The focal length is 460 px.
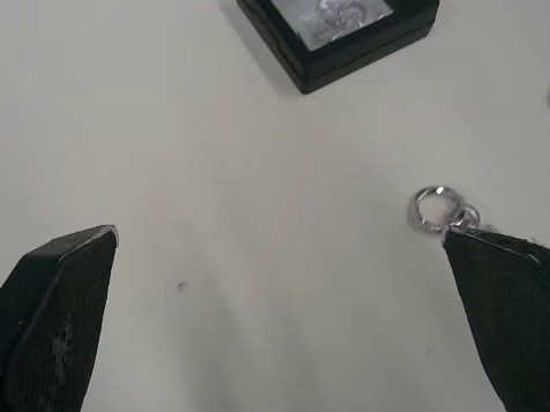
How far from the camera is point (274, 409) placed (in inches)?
6.29

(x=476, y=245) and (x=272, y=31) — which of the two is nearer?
(x=476, y=245)

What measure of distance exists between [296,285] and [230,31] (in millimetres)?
137

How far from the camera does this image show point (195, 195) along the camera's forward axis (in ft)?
0.637

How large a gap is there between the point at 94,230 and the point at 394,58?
173mm

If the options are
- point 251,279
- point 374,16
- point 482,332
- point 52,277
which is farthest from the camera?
point 374,16

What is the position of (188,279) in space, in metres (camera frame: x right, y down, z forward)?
(-0.034, 0.029, 0.179)

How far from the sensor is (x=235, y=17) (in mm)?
236

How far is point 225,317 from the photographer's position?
0.173 meters

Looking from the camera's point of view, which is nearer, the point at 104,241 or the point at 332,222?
the point at 104,241

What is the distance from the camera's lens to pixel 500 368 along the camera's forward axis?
83mm

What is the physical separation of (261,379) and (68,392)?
10.4cm

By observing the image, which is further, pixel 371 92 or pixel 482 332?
pixel 371 92

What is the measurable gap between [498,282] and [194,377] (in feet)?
0.382

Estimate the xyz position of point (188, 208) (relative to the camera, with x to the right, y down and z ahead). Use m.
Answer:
(-0.036, 0.001, 0.192)

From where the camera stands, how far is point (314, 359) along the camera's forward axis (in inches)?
6.48

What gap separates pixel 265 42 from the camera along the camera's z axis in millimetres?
223

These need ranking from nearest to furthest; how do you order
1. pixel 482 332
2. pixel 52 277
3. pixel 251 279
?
pixel 52 277 → pixel 482 332 → pixel 251 279

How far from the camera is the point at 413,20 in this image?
202mm

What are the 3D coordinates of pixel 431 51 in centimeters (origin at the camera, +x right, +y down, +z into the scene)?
(7.4, -7.4, 22.0)

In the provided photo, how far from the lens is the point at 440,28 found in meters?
0.225

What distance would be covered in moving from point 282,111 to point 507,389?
154mm

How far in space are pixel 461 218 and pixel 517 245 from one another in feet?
0.329
